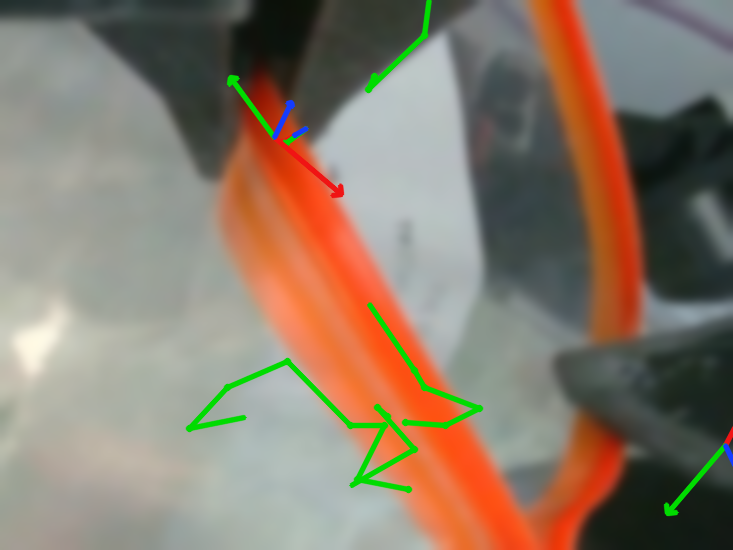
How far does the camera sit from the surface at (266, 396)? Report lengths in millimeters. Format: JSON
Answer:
{"result_mm": 476}
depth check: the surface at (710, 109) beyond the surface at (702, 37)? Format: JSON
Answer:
{"result": false}
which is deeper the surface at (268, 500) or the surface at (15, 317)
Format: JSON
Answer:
{"result": "surface at (268, 500)"}
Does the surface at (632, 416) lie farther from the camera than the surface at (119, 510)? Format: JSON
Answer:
{"result": false}
